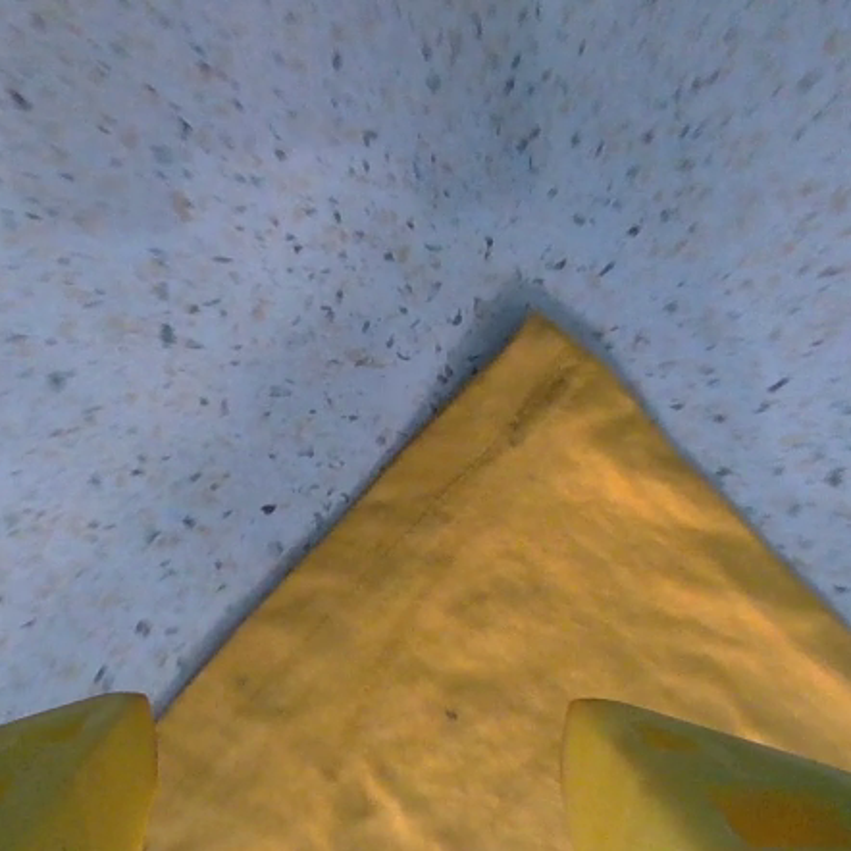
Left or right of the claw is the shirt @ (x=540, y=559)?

Right!

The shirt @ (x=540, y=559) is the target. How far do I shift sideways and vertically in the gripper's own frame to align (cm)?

Move the gripper 4.2 cm to the right and 2.5 cm down.

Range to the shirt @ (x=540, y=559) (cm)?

Close to 17.2 cm.

